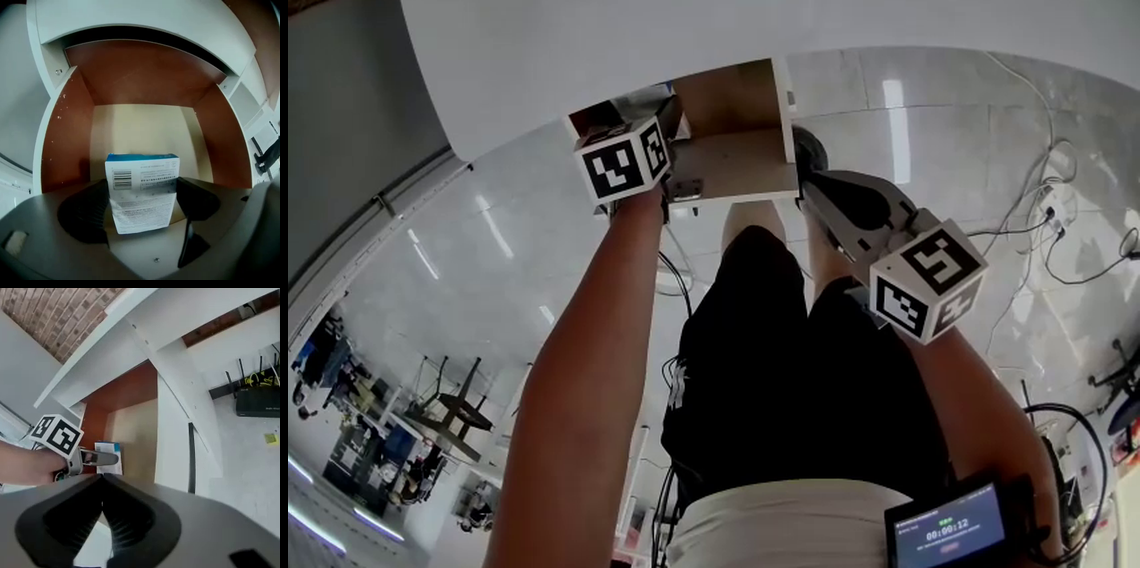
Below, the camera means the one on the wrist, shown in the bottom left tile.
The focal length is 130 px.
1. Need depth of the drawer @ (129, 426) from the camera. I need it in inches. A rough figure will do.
Depth: 16 in.
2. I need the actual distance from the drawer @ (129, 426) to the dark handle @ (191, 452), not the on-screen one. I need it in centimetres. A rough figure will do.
19 cm
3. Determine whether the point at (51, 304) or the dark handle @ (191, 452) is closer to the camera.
The dark handle @ (191, 452) is closer.
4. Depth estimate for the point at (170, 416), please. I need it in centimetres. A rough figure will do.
Its depth is about 27 cm.
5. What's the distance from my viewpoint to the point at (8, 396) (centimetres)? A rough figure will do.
That's 48 cm.
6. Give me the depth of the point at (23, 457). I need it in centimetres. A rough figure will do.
It's about 17 cm away.
